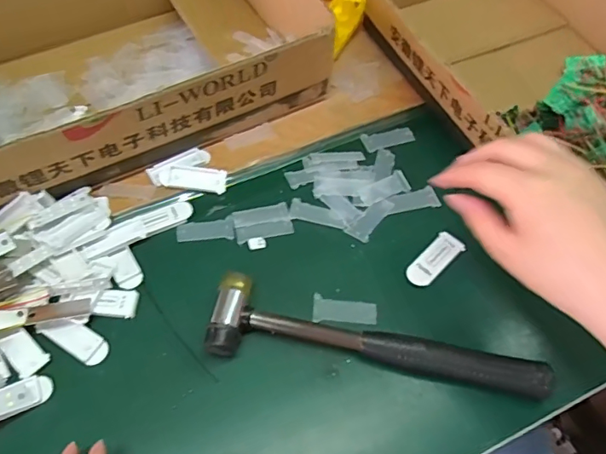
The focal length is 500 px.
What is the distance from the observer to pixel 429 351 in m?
0.355

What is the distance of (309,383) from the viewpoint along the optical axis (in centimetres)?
34.9

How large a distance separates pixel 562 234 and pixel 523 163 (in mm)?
47

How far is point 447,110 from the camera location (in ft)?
1.533

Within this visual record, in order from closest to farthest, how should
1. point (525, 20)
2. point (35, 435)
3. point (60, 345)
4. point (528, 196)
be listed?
point (528, 196) → point (35, 435) → point (60, 345) → point (525, 20)

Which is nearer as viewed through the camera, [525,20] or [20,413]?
[20,413]

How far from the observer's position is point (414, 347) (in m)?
0.353

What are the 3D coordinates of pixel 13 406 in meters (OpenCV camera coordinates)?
(-0.193, 0.120, 0.318)

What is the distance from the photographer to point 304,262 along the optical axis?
0.410 metres

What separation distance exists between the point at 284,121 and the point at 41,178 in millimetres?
226

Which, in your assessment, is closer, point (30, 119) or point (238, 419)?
point (238, 419)

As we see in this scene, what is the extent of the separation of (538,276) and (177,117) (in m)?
0.289

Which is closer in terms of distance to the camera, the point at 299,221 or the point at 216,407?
the point at 216,407

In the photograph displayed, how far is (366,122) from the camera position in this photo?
0.495 meters

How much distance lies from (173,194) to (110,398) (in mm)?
178

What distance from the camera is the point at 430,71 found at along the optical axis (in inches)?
18.25

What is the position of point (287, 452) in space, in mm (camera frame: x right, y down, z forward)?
(-10, 144, 320)

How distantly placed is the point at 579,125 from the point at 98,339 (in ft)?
1.449

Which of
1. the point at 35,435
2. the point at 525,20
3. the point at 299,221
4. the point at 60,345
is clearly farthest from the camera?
the point at 525,20

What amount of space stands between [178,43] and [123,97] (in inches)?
3.67

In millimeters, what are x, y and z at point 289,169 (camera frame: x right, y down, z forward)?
(-13, -53, 459)

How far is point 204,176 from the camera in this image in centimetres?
44.1

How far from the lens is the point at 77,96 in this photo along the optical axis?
484mm
